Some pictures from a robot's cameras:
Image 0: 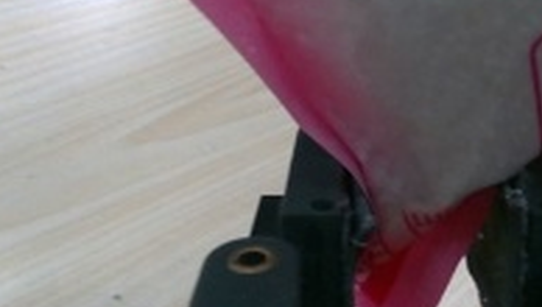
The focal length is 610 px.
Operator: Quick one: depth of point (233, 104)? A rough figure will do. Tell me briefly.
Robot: Approximately 23 centimeters.
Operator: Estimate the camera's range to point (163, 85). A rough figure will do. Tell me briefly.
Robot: About 24 centimeters.
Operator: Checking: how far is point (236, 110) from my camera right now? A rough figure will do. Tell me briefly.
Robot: 23 centimeters.
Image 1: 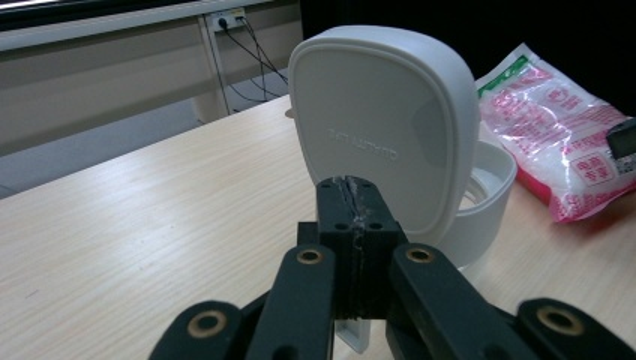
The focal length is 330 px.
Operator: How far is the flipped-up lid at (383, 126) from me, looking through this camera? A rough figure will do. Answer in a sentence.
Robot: Its depth is about 11 centimeters.
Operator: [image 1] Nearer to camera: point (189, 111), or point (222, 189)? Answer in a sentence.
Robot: Point (222, 189) is closest.
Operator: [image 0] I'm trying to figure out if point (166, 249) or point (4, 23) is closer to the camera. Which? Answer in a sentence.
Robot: That would be point (166, 249).
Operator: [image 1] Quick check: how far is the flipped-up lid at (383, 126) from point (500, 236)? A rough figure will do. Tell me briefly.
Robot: ~21 centimeters
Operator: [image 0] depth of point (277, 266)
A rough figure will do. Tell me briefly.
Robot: About 7 centimeters from the camera.
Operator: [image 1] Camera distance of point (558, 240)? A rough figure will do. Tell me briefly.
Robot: About 25 centimeters from the camera.
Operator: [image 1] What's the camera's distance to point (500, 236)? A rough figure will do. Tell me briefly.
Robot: Looks like 26 centimeters.
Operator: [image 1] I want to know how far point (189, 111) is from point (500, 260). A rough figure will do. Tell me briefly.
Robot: Close to 236 centimeters.
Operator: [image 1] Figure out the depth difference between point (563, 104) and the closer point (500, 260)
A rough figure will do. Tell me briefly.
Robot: About 8 centimeters further away.
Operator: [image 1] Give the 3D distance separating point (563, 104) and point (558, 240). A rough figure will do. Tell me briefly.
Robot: Just about 15 centimeters.
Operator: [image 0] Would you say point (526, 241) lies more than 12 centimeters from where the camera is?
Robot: No
